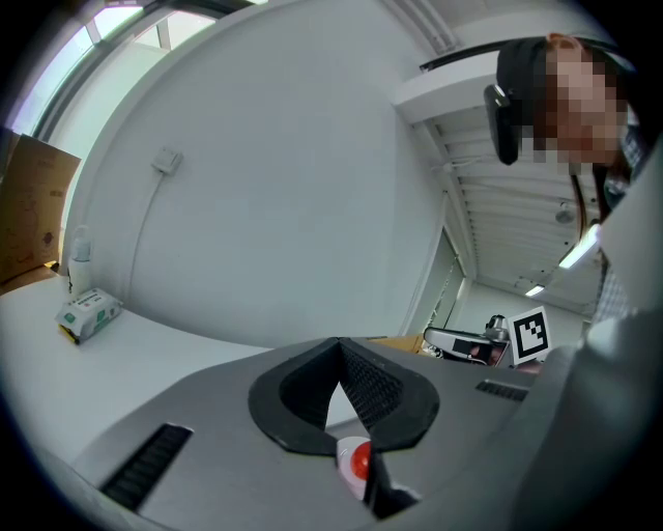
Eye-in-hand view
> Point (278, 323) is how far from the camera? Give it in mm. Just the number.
681
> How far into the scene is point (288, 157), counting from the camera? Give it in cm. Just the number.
55.9
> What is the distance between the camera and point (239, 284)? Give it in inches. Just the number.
21.9
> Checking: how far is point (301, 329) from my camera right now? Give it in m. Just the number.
0.764
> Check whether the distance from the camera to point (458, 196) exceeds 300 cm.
no
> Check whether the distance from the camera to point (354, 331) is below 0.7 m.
no
